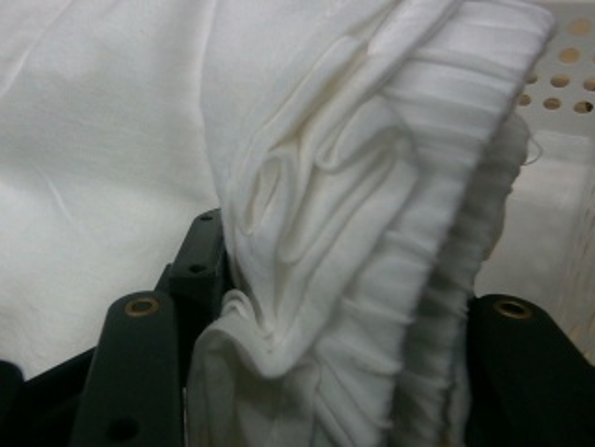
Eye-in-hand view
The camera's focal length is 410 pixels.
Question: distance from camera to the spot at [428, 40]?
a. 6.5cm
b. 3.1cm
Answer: a

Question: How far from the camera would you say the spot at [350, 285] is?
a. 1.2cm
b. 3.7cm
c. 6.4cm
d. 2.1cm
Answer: c

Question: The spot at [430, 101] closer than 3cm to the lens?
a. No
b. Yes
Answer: a

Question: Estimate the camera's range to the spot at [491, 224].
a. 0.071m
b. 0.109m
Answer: a

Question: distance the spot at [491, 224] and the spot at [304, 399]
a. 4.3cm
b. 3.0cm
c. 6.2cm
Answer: a

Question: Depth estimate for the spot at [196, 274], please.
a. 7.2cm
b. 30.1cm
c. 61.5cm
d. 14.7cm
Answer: a

